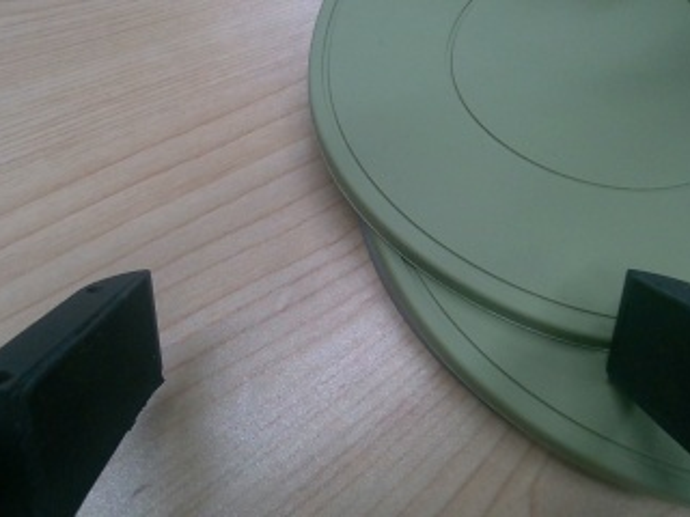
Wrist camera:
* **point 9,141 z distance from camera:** 0.14 m
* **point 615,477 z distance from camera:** 0.08 m
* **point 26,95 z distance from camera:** 0.14 m
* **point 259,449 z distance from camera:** 0.10 m
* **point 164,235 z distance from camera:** 0.12 m
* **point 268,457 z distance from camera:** 0.10 m
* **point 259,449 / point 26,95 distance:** 0.13 m
